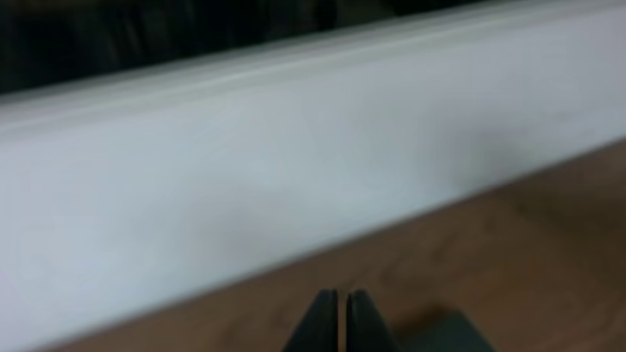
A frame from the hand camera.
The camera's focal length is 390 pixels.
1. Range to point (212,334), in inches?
25.7
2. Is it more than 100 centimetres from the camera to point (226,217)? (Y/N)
N
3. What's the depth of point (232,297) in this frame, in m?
0.700
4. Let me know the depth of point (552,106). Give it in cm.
78.8
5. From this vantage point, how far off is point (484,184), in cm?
85.4
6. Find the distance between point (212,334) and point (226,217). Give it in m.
0.192
